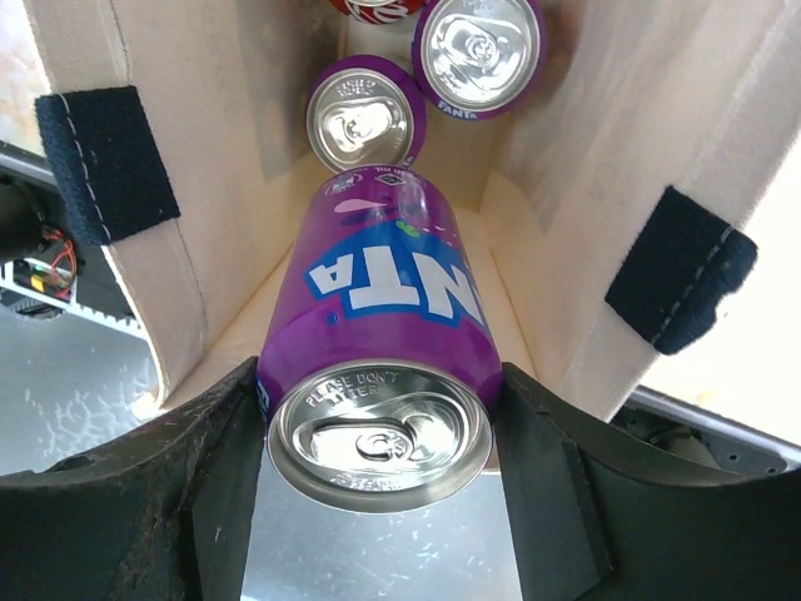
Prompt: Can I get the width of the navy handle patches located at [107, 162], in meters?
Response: 0.030 meters.

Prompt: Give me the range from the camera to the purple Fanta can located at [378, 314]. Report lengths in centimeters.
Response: 11.1 centimeters.

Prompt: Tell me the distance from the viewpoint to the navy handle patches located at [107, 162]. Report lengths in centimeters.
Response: 12.9 centimeters.

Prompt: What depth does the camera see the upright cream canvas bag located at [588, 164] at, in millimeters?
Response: 221 millimeters.

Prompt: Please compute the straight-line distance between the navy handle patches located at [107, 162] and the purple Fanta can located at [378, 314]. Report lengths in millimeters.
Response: 85 millimeters.

